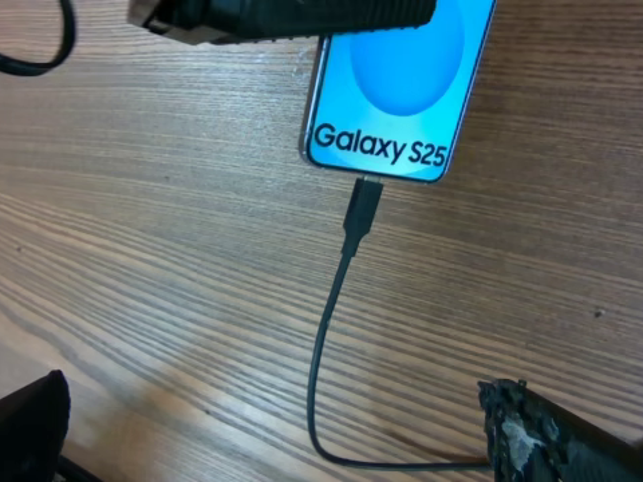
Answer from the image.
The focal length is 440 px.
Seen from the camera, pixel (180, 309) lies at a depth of 31 cm.
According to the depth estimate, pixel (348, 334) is 26 cm from the camera.
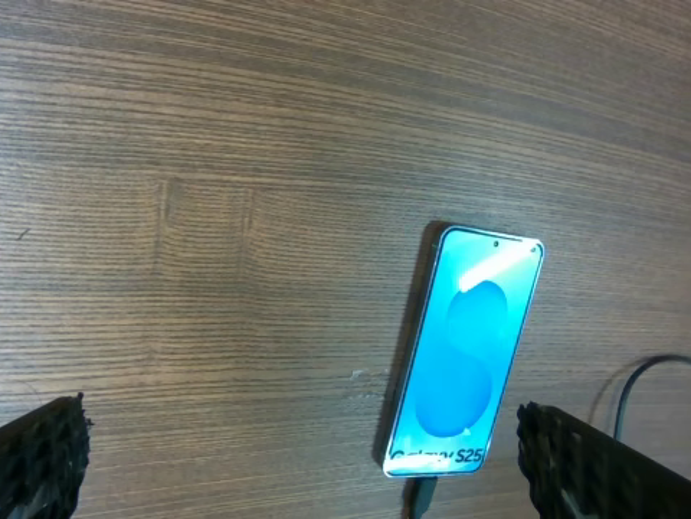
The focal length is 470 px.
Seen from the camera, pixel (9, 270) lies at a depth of 17 cm.
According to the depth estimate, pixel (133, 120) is 18 cm from the camera.
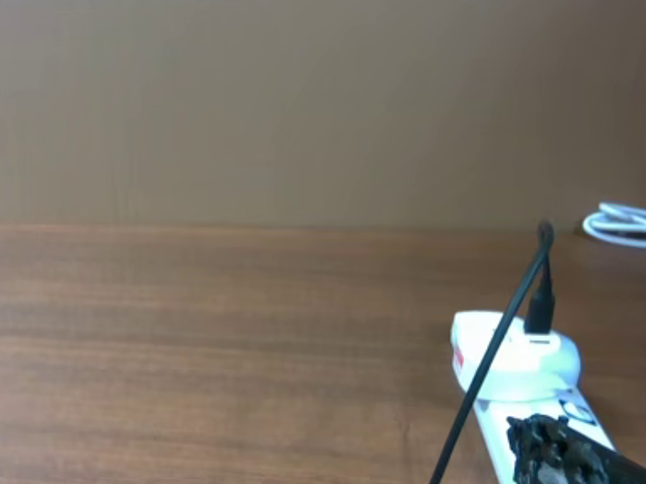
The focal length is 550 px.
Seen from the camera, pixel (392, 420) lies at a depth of 37 cm.
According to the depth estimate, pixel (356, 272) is 56 cm from the camera.
